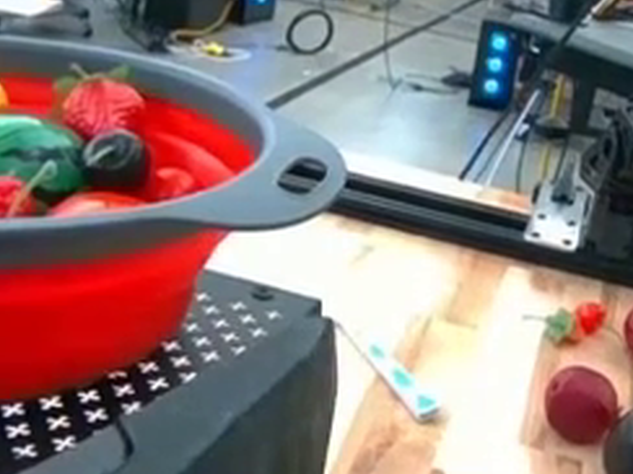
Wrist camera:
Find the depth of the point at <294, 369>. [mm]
around 93 mm
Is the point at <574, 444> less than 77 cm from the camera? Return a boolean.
true
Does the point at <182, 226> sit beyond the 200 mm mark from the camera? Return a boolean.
true
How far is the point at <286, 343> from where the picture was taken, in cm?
around 10.0 cm
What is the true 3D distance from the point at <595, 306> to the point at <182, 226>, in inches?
around 18.5 in
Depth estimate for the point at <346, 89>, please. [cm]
around 351.7 cm
